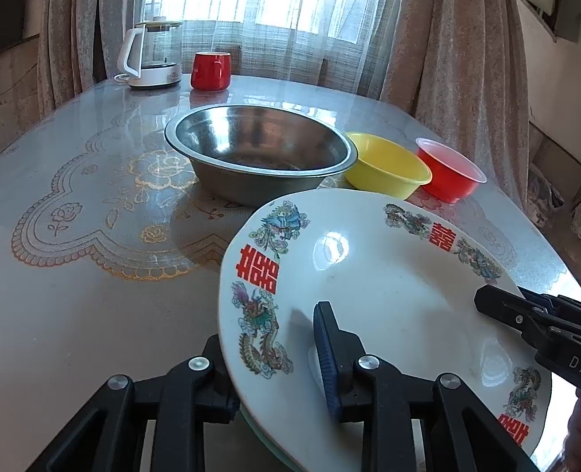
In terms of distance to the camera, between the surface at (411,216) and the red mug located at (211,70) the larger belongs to the red mug located at (211,70).
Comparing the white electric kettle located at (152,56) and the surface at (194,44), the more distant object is the surface at (194,44).
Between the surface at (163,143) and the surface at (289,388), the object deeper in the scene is the surface at (163,143).
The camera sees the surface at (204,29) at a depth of 0.783 metres.
